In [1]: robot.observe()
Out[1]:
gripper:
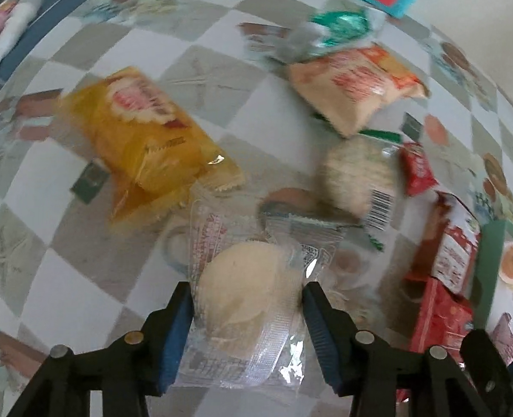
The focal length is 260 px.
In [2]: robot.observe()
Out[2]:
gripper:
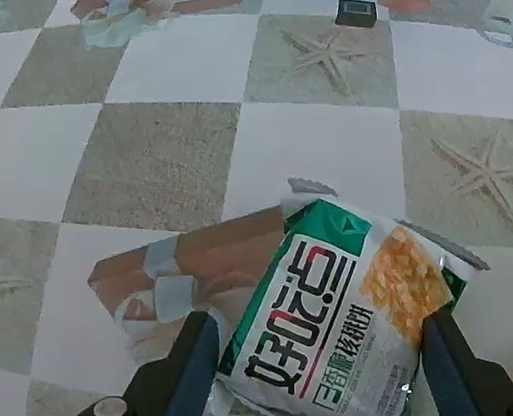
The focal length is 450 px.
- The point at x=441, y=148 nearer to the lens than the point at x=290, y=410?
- No
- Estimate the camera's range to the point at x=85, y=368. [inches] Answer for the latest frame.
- 5.6 in
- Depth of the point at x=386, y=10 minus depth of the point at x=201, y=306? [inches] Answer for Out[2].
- 2.4 in
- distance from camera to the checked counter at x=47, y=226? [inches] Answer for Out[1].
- 5.1 in
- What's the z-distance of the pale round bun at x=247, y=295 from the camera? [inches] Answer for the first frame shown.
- 3.8 in
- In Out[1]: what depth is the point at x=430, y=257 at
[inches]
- 5.5 in
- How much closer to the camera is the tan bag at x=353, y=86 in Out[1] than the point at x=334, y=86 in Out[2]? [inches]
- 1.8 in
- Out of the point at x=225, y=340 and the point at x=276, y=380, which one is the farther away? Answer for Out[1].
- The point at x=276, y=380
